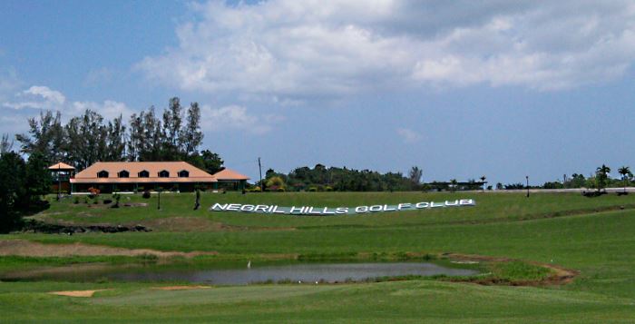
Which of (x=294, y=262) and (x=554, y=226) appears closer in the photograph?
(x=294, y=262)

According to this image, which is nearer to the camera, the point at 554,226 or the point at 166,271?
the point at 166,271

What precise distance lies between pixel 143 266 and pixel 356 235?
21793mm

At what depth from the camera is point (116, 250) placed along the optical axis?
63.2 meters

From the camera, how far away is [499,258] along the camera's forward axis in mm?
52656

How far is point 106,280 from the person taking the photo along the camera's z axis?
143ft

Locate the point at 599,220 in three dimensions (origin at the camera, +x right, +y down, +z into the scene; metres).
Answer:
(27.32, 5.72, 67.00)

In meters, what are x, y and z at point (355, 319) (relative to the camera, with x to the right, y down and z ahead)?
(1.21, 5.06, 22.16)

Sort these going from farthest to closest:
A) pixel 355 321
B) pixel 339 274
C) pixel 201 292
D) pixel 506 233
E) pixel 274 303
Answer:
pixel 506 233, pixel 339 274, pixel 201 292, pixel 274 303, pixel 355 321

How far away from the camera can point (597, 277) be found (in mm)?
37844

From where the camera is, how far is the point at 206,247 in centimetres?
6419

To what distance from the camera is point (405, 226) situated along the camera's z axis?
7556cm

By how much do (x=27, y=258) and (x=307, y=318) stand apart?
44.3 metres

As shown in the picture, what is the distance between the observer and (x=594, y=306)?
2538 cm

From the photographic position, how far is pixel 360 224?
257 feet

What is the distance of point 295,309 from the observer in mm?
25438

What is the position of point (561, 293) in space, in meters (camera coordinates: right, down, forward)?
(10.64, 5.75, 30.17)

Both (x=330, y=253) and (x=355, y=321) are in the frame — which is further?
(x=330, y=253)

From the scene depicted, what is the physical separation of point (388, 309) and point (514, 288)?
10800 millimetres

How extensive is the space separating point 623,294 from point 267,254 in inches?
1402

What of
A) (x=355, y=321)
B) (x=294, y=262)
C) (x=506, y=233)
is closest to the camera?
(x=355, y=321)

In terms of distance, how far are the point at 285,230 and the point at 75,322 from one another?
171 ft

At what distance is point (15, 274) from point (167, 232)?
24.3 meters
